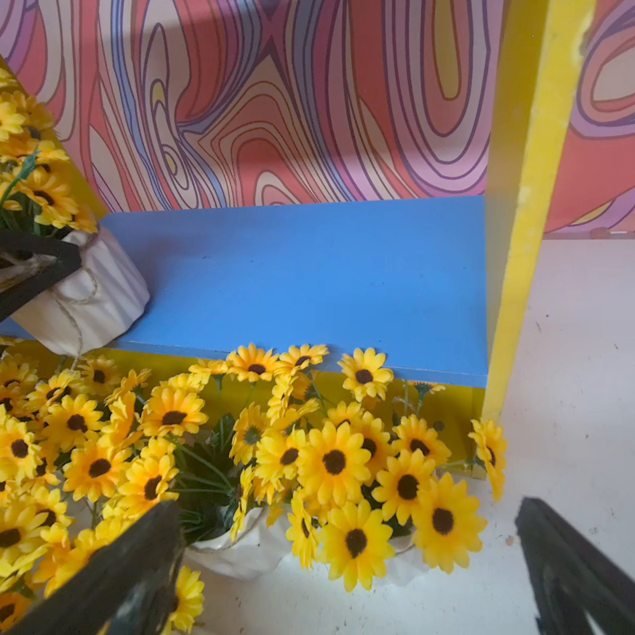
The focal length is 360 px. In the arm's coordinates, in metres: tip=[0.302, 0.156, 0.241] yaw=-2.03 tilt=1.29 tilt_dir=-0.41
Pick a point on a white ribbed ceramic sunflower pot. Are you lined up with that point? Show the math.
White ribbed ceramic sunflower pot: at (96, 297)
Where the gripper would land, going straight down: below the picture
Error right in the picture ≈ -0.217 m
Error up in the picture ≈ 0.180 m
Picture right, in the arm's axes = (cos(yaw), sin(yaw)) = (cos(-2.03), sin(-2.03)) = (-0.443, -0.896)
Picture up, in the arm's axes = (-sin(yaw), cos(yaw)) = (0.896, -0.443)
Move = error right · picture right + error up · picture up = -0.217 · (-0.443, -0.896) + 0.180 · (0.896, -0.443) = (0.257, 0.115) m
Target = tip + move = (0.302, 0.156) + (0.257, 0.115) = (0.559, 0.271) m
Distance to move = √(0.257² + 0.115²) = 0.282 m
Lined up (within 0.02 m)? 0.282 ≥ 0.02, so no
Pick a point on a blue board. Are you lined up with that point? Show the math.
Blue board: at (311, 275)
Where the gripper would land, going straight down: below the picture
Error right in the picture ≈ -0.053 m
Error up in the picture ≈ 0.220 m
Picture right, in the arm's axes = (cos(yaw), sin(yaw)) = (cos(-2.03), sin(-2.03)) = (-0.443, -0.896)
Picture up, in the arm's axes = (-sin(yaw), cos(yaw)) = (0.896, -0.443)
Move = error right · picture right + error up · picture up = -0.053 · (-0.443, -0.896) + 0.220 · (0.896, -0.443) = (0.221, -0.050) m
Target = tip + move = (0.302, 0.156) + (0.221, -0.050) = (0.523, 0.106) m
Distance to move = √(0.221² + (-0.050)²) = 0.227 m
Lined up (within 0.02 m)? 0.227 ≥ 0.02, so no
